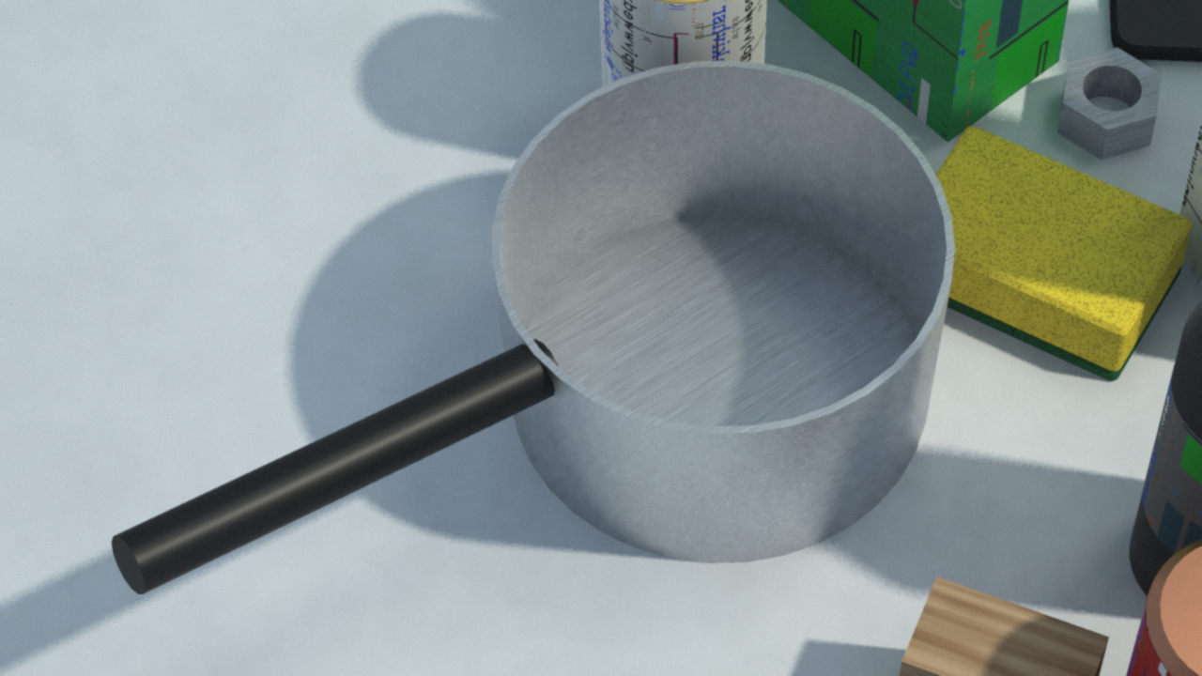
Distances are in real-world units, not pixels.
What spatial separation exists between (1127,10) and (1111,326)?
18.5cm

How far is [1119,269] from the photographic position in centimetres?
113.3

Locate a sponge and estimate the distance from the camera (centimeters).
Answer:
(1056, 253), 113.9 centimeters

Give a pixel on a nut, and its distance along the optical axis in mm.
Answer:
[1111,83], 1219 mm

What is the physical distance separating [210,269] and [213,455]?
9.0cm

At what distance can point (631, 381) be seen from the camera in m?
1.146

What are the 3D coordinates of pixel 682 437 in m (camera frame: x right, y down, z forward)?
(0.029, 0.035, 1.029)

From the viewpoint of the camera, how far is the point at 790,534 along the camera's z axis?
3.583 ft

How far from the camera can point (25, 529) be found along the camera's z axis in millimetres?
1118

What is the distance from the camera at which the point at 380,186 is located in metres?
1.208

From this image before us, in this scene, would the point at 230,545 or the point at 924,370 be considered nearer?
the point at 230,545

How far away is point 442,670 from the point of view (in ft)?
3.542

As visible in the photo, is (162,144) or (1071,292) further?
(162,144)

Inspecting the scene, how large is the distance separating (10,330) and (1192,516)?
0.472 meters

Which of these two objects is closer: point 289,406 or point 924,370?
point 924,370

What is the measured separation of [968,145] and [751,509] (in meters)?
0.195

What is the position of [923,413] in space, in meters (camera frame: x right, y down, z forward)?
(0.123, 0.029, 1.110)

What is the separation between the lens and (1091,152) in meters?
1.208

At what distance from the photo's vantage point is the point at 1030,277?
3.715 feet
